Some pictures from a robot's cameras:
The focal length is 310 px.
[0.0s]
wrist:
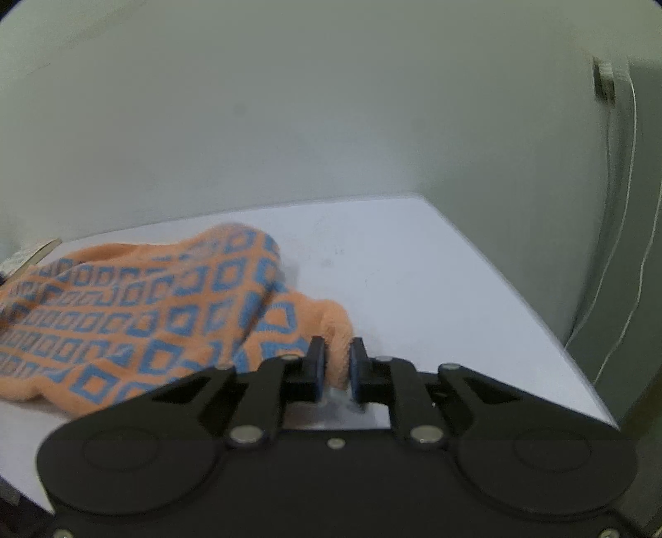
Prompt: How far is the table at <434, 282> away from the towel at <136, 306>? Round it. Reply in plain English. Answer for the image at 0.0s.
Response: 33 centimetres or so.

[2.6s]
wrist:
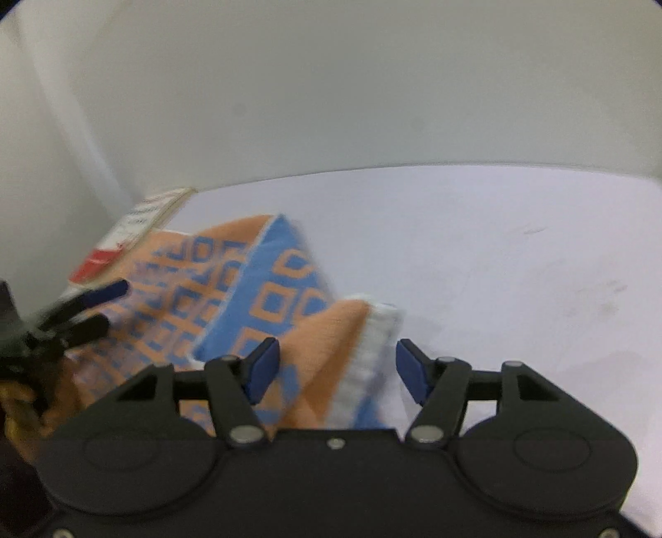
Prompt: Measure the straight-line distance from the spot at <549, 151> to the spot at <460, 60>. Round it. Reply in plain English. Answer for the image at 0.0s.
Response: It comes to 28 centimetres.

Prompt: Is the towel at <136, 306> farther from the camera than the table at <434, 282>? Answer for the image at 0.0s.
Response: no

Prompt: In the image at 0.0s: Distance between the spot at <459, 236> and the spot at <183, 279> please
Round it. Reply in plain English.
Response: Roughly 38 centimetres.

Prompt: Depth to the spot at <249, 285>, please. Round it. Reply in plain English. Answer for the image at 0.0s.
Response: That's 25 centimetres.

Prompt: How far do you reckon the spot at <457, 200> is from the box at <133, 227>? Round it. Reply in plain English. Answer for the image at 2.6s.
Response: It comes to 59 centimetres.

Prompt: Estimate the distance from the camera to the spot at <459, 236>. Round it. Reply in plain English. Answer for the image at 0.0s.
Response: About 44 centimetres from the camera.

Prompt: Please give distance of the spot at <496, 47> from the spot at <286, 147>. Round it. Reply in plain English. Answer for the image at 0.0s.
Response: 47 centimetres

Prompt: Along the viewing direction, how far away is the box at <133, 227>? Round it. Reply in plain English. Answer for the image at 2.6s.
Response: The camera is 52 centimetres from the box at <133, 227>.

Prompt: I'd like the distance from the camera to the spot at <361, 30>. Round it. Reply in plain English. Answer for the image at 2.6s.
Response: About 27 centimetres.

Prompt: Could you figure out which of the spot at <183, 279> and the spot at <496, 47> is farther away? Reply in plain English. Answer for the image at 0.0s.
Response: The spot at <496, 47> sits farther back.

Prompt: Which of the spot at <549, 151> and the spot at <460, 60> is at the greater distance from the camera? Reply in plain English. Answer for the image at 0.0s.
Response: The more distant is the spot at <549, 151>.

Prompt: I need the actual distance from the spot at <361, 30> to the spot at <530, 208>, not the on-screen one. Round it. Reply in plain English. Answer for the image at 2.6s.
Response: The distance is about 28 centimetres.

